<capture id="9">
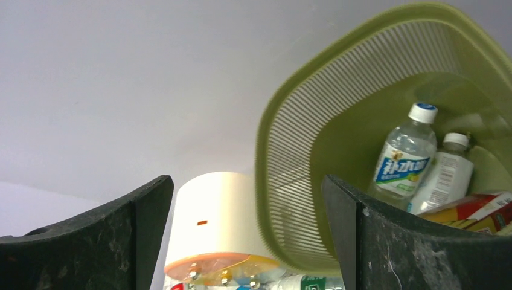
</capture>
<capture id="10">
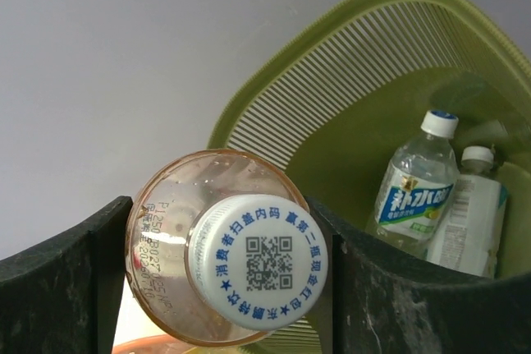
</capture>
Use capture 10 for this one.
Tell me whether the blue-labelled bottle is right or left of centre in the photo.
right
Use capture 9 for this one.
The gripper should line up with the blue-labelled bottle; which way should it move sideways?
right
